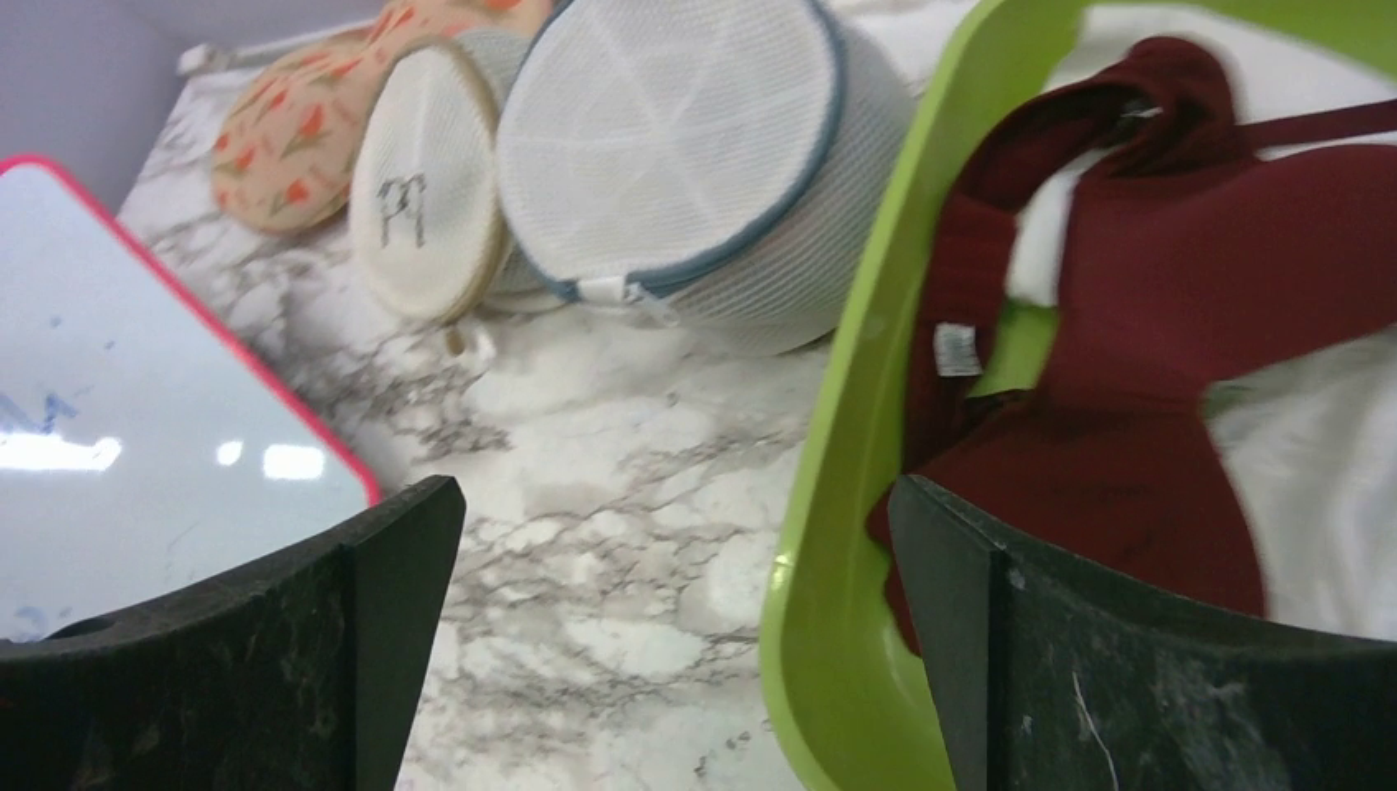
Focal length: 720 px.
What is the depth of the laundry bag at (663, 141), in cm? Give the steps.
Physical size ~ 17.2 cm
Edges: (512, 93), (875, 210)
Size in pixels = sqrt((875 - 512)**2 + (210 - 93)**2) = 381 px
Depth = focal length * physical size / size in pixels = 720 * 17.2 / 381 = 32.5 cm
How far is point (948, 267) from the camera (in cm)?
31.0
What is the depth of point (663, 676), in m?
0.334
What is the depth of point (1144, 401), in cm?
19.0
